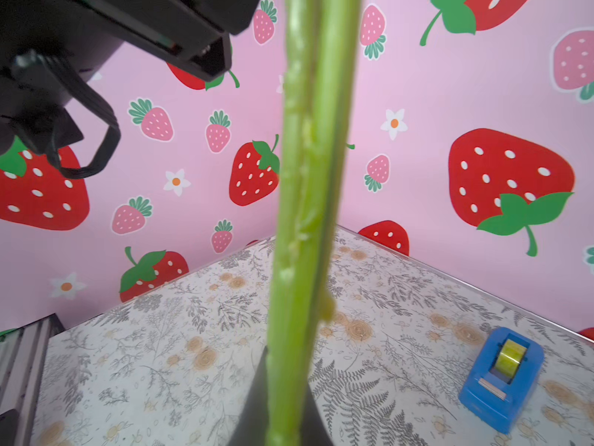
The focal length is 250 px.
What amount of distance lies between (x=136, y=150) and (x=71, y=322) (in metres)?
0.395

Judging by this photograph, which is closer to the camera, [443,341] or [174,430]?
[174,430]

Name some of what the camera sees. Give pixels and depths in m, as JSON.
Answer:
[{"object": "blue dispenser", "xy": [501, 378], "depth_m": 0.331}, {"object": "yellowish roll", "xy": [512, 353], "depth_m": 0.336}]

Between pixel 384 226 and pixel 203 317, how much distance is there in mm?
493

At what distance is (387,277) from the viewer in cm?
56.4

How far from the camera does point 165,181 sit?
57.7 centimetres

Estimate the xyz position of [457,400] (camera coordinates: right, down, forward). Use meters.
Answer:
(0.210, 0.218, 0.348)

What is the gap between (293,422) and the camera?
0.062m

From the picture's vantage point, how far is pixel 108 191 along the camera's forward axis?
1.675ft

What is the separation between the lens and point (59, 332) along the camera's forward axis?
51.8cm

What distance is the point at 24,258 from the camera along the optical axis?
455mm

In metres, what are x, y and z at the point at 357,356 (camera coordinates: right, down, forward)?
(0.095, 0.197, 0.407)

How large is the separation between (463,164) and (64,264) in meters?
0.834

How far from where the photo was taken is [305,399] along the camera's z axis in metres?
0.067

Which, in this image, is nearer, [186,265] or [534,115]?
[534,115]

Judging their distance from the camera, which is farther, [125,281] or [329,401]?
[125,281]

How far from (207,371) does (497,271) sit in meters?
0.560

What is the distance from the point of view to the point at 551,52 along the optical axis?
0.372 m
